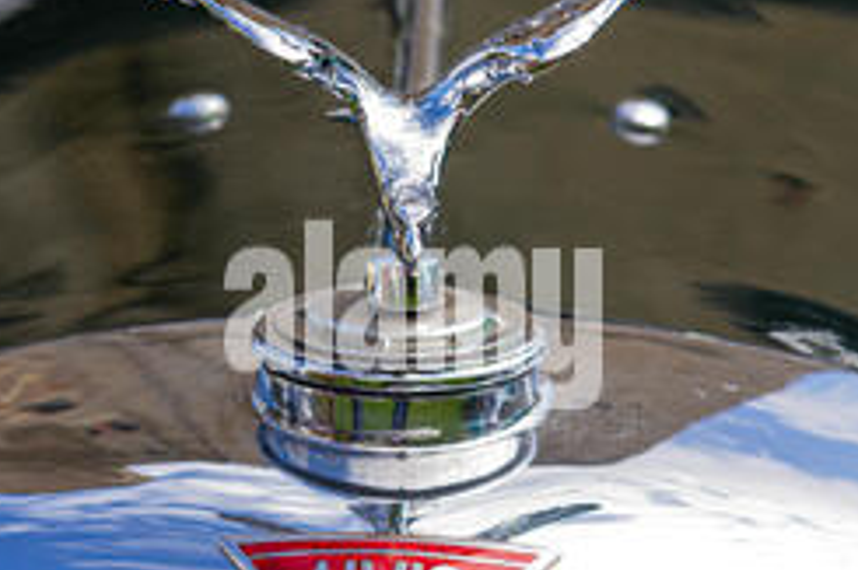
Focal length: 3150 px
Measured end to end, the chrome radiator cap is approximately 2.6 inches.
